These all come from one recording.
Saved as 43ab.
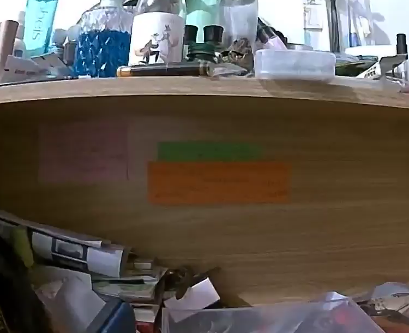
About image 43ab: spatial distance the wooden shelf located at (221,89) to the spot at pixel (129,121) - 0.246 metres
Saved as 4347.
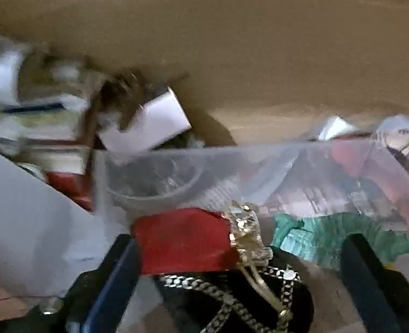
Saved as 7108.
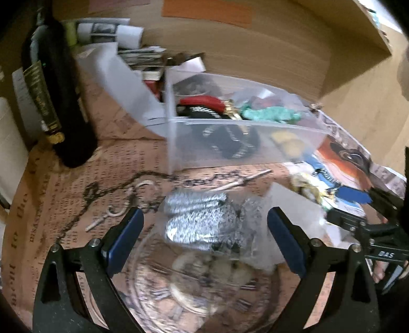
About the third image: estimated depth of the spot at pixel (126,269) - 0.103 metres
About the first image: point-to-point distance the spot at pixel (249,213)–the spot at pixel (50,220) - 0.310 metres
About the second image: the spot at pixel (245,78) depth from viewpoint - 0.336 metres
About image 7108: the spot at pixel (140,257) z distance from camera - 0.115 metres
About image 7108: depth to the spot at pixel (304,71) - 0.358 metres
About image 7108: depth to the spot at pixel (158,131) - 0.238 metres
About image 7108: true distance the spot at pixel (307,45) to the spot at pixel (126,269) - 0.596 metres
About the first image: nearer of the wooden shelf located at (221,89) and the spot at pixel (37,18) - The wooden shelf located at (221,89)
